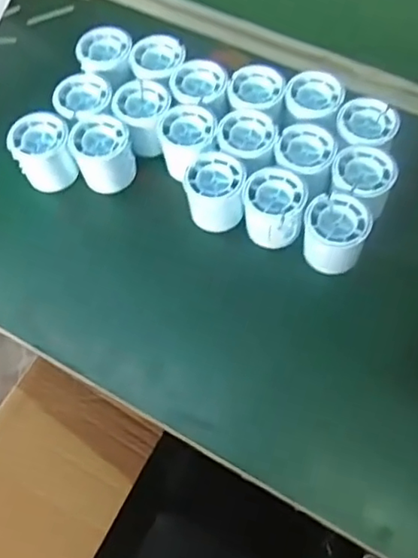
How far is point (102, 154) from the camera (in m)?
0.539
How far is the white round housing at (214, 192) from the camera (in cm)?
53.9
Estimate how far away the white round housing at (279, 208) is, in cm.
52.4
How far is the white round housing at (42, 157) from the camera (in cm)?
56.7
